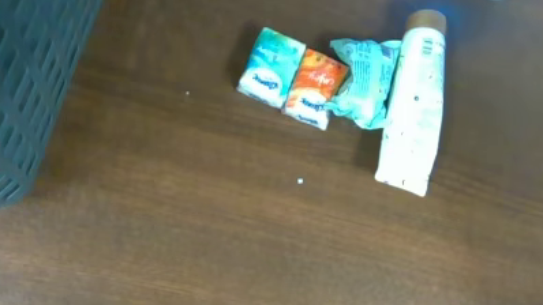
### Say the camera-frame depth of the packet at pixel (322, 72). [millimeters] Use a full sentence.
The z-distance from the camera to the packet at pixel (322, 72) is 469 mm.

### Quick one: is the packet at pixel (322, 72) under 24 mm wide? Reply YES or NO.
NO

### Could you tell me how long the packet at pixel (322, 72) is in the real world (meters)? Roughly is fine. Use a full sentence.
The estimate for the length of the packet at pixel (322, 72) is 0.07 m.

